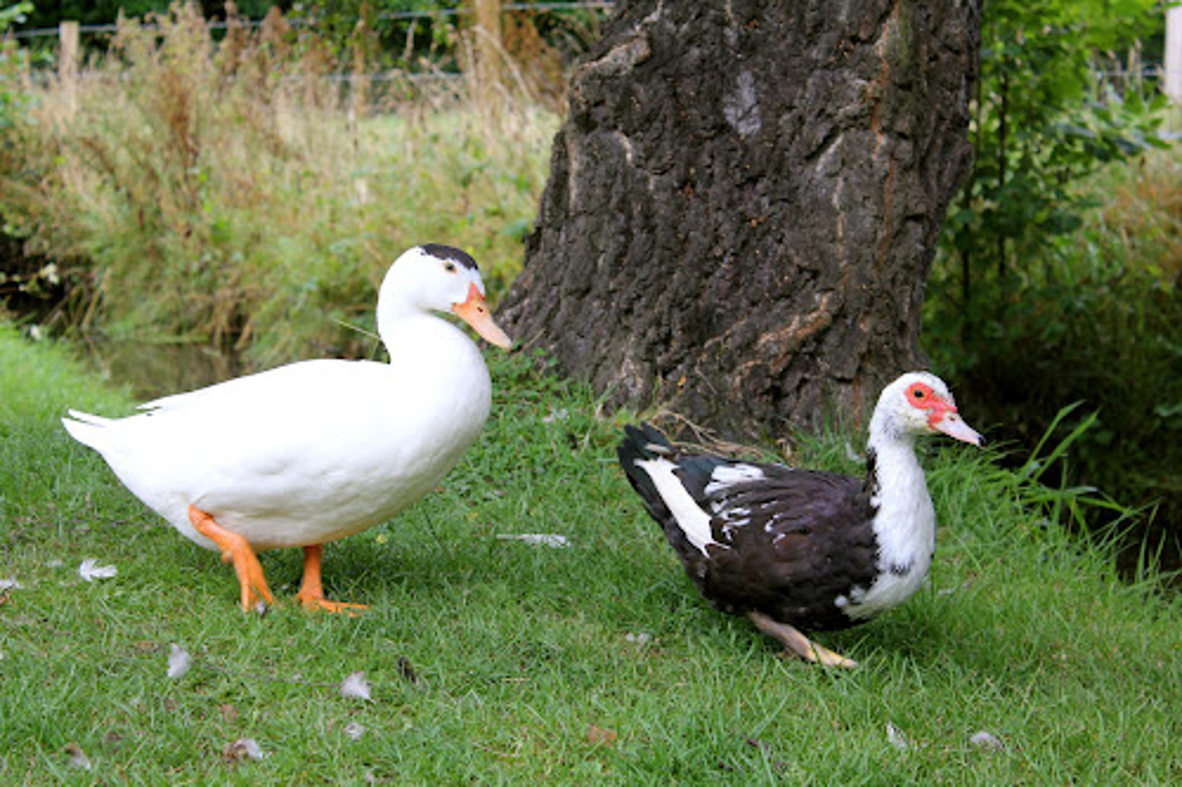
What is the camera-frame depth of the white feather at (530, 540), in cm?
415.4
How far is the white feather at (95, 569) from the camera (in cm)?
366.0
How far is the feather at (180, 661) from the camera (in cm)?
306.1
